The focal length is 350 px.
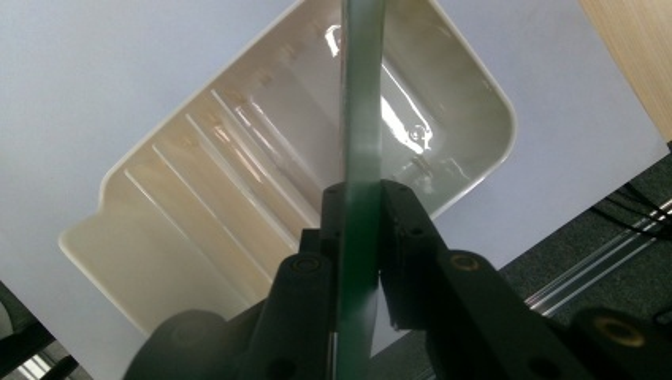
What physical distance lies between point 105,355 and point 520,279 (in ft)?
3.549

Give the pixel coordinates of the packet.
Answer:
[362,95]

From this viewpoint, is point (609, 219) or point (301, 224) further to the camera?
point (609, 219)

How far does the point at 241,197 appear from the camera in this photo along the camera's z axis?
0.889 feet

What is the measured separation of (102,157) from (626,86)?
1.354 feet

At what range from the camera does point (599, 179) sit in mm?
275

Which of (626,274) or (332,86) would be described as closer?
(332,86)

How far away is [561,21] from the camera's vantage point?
25.3cm

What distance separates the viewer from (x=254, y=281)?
279mm

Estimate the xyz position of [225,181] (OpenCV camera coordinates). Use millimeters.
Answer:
(-85, -6, 268)

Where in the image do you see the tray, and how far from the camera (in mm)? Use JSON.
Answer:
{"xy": [198, 186], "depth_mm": 267}

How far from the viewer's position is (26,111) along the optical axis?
10.50 inches

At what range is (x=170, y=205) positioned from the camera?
0.863 feet

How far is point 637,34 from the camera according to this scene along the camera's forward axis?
0.275m

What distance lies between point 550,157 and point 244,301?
270 mm

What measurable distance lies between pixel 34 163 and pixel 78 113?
2.30 inches

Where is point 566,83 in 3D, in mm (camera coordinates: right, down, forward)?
(177, -81, 261)

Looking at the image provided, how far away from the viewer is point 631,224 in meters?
1.010

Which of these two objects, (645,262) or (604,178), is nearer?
(604,178)
